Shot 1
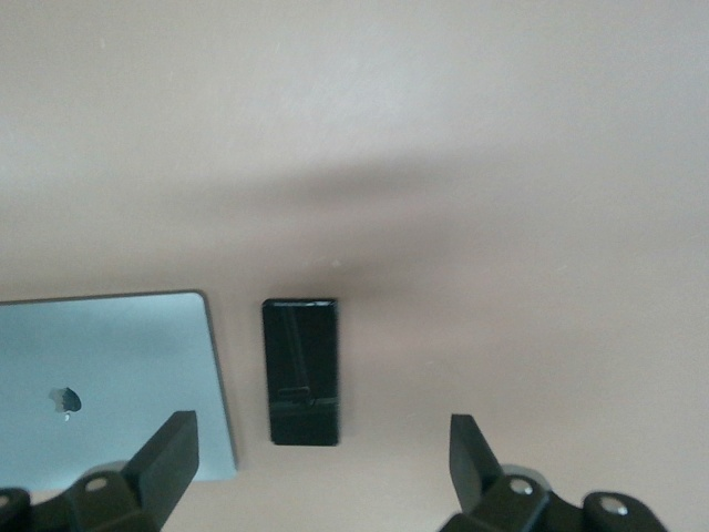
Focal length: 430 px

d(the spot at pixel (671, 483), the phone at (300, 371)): 42.7 cm
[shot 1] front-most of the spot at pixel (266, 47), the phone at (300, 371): The spot at pixel (266, 47)
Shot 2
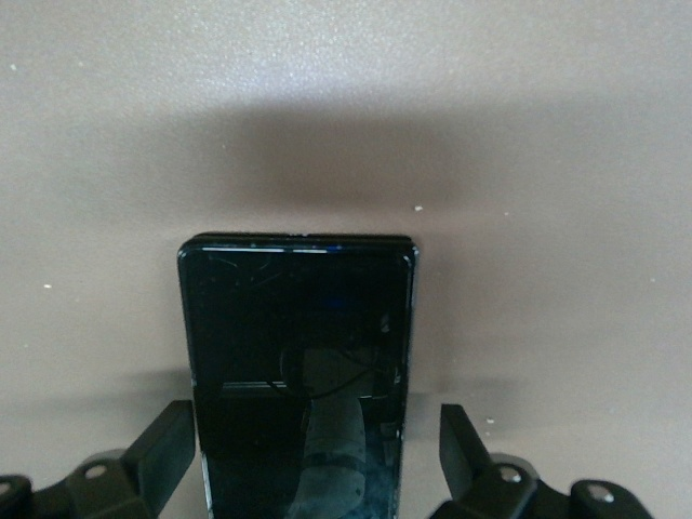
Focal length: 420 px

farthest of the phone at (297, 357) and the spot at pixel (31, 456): The spot at pixel (31, 456)
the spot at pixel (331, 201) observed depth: 12.7 cm
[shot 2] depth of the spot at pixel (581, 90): 11.6 cm
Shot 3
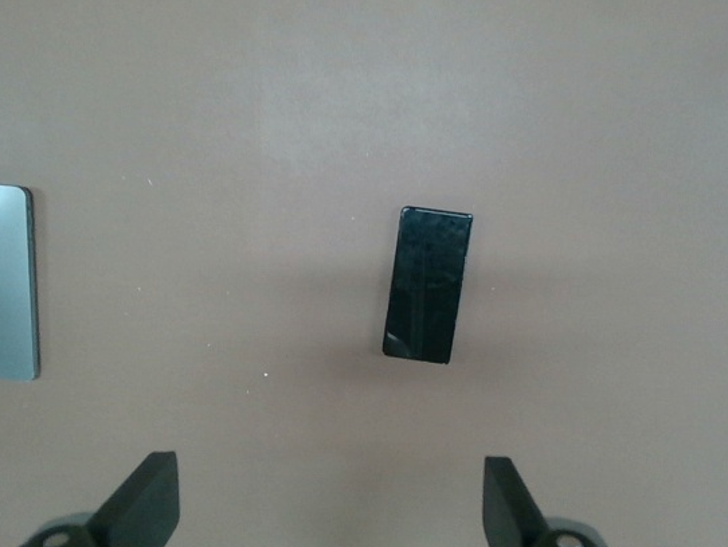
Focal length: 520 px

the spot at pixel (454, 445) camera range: 57.0 cm
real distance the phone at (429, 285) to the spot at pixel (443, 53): 22.7 cm
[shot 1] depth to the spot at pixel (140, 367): 41.3 cm
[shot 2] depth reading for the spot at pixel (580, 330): 14.2 cm
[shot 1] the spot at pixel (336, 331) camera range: 40.4 cm
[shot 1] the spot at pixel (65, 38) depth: 33.9 cm
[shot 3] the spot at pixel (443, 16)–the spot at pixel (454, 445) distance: 44.1 cm
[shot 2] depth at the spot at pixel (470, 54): 11.3 cm
